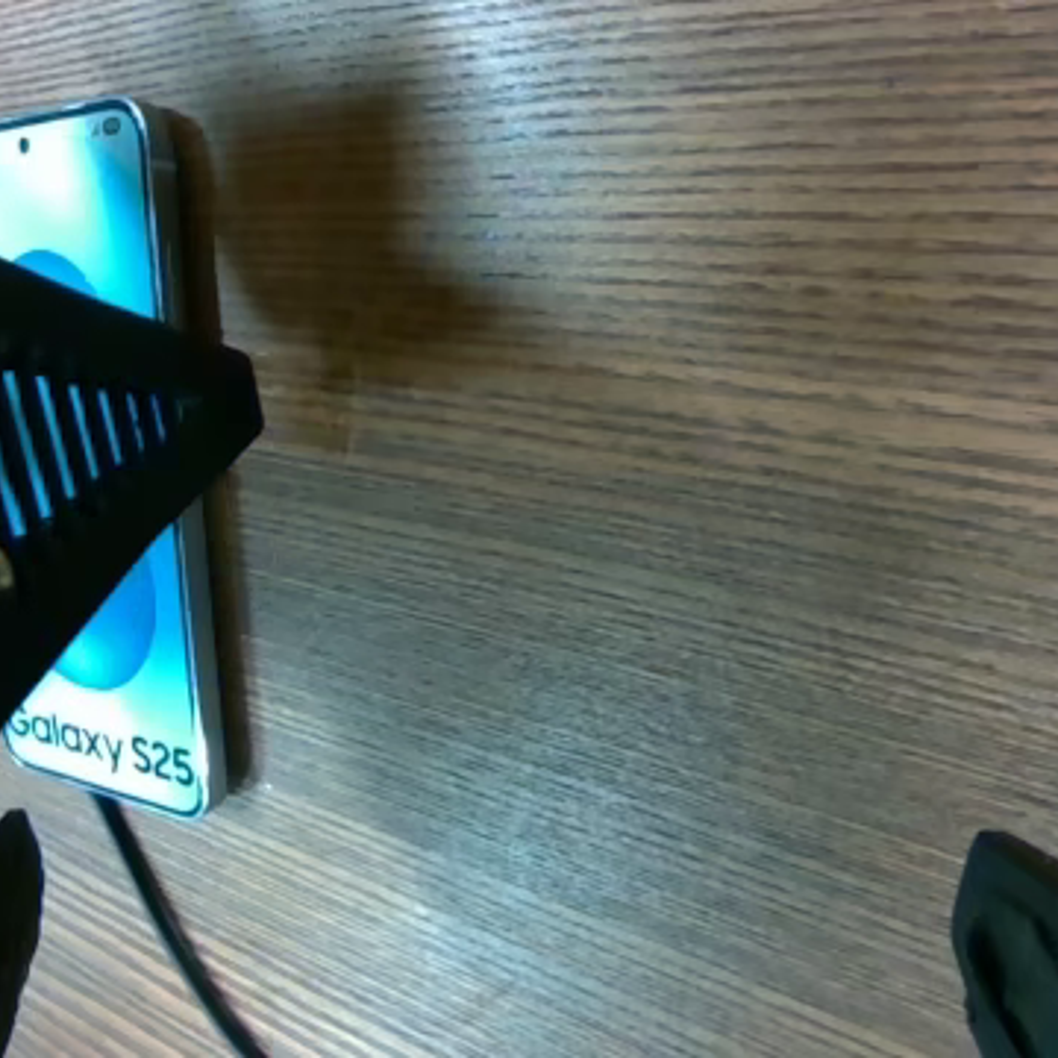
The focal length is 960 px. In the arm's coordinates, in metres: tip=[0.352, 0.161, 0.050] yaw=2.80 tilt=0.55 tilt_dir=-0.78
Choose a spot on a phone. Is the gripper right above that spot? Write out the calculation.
Phone: pixel (48, 180)
Going straight down, the gripper lands at: (691, 685)
Gap right in the image: about -0.130 m
Gap up in the image: about 0.081 m
Image right, in the arm's axes = (cos(yaw), sin(yaw)) = (cos(2.80), sin(2.80)) = (-0.942, 0.335)
Image up, in the arm's axes = (-sin(yaw), cos(yaw)) = (-0.335, -0.942)
Move = gap right * image right + gap up * image up = -0.130 * (-0.942, 0.335) + 0.081 * (-0.335, -0.942) = (0.095, -0.120) m
New position = tip + move = (0.352, 0.161) + (0.095, -0.120) = (0.447, 0.041) m
Length of the move = sqrt(0.095^2 + (-0.120)^2) = 0.153 m
Lined up (within 0.02 m)? 0.153 >= 0.02, so no
